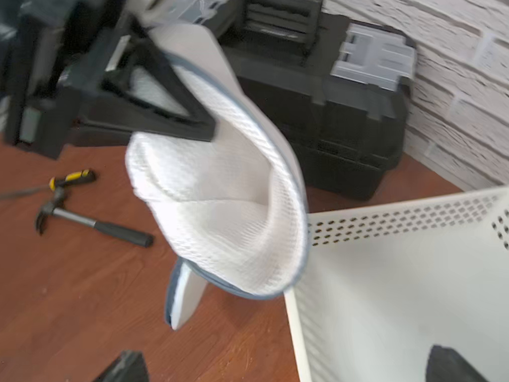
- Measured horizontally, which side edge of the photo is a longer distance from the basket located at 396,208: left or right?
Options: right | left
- left
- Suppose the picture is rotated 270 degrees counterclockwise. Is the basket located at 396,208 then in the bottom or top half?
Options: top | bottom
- bottom
